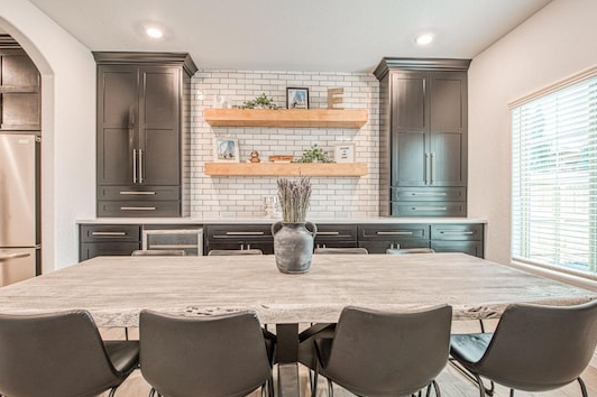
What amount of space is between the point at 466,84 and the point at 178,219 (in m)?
3.49

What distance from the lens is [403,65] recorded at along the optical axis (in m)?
3.46

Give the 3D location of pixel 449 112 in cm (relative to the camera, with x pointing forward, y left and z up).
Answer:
(353, -169, 96)

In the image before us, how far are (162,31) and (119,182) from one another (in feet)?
5.21

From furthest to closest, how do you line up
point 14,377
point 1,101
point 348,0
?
point 1,101
point 348,0
point 14,377

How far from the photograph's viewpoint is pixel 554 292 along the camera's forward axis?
1.25m

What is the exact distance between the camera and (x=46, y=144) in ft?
8.78

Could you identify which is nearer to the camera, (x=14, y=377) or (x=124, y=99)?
(x=14, y=377)

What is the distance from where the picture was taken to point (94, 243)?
3.01m

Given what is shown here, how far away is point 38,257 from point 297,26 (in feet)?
10.2

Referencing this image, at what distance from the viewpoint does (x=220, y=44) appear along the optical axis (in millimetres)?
3100

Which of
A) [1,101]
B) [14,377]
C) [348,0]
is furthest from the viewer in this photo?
[1,101]

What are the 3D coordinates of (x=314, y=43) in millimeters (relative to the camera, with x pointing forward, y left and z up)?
(3091, -156, 1534)

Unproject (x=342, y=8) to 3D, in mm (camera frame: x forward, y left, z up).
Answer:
(2533, -354, 1533)

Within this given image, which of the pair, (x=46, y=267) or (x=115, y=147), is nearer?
(x=46, y=267)

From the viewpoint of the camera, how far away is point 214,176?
147 inches

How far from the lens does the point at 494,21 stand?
2.75 m

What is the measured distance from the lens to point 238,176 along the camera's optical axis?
3.73 m

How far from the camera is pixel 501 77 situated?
307 cm

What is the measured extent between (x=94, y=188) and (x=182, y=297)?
2832mm

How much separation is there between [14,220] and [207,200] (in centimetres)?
175

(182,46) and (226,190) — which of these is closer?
(182,46)

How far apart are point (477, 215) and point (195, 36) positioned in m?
3.42
